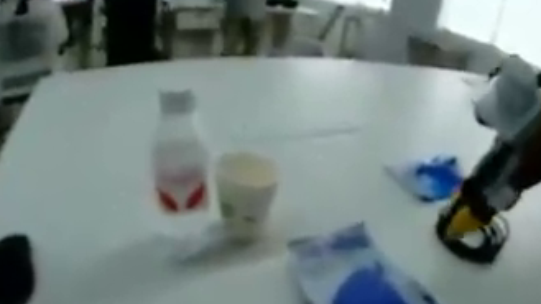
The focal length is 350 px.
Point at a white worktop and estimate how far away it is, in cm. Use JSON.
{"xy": [92, 158], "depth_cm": 46.8}
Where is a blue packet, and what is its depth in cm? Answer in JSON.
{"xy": [433, 176], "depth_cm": 57.3}
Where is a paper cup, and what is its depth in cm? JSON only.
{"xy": [244, 193], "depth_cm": 34.3}
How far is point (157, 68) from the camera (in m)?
0.89
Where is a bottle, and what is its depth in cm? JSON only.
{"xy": [176, 166], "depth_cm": 28.9}
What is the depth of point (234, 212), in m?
0.36
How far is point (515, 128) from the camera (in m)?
0.29
